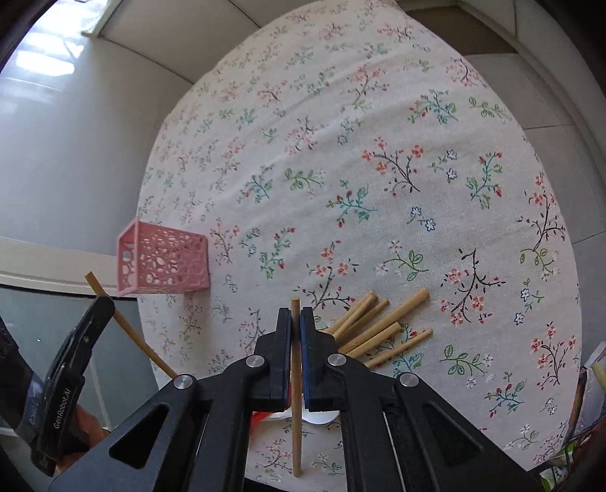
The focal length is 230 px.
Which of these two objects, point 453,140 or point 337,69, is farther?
point 337,69

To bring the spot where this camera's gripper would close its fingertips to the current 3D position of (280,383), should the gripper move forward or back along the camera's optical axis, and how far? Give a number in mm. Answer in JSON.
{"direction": "back", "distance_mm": 58}

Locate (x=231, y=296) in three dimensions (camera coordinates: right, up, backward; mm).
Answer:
(-73, -46, -252)

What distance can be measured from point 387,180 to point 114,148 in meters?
0.724

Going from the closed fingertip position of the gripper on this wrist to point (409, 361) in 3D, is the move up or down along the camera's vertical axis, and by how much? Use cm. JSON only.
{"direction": "down", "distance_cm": 4.5}

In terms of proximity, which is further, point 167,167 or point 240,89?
point 167,167

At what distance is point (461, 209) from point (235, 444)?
0.191 m

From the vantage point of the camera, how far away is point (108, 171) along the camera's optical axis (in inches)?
18.01

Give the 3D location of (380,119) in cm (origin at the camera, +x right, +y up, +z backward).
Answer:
(7.9, 12.9, -18.1)

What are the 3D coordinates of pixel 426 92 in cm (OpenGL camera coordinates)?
(12.6, 15.8, -15.7)

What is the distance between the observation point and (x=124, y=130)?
1.634ft

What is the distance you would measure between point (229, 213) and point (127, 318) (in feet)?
1.087

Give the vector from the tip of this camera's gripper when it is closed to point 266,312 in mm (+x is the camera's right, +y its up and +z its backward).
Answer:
(-30, -20, -96)

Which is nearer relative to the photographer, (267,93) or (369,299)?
(369,299)

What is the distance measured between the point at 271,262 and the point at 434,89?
0.244m

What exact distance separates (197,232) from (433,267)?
283mm

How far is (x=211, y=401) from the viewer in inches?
2.44

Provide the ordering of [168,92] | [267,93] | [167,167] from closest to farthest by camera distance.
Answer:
1. [267,93]
2. [167,167]
3. [168,92]

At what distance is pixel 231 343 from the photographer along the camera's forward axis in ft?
0.806

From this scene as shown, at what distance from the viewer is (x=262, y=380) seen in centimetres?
7.2

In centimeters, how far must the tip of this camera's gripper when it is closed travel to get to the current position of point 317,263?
8.1

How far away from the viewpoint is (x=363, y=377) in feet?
0.223

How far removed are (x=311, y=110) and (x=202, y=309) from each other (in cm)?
27.8

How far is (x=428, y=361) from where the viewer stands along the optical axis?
14.3 cm

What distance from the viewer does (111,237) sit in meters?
0.460

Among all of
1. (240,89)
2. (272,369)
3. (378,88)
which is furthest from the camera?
(240,89)

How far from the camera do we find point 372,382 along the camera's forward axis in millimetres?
65
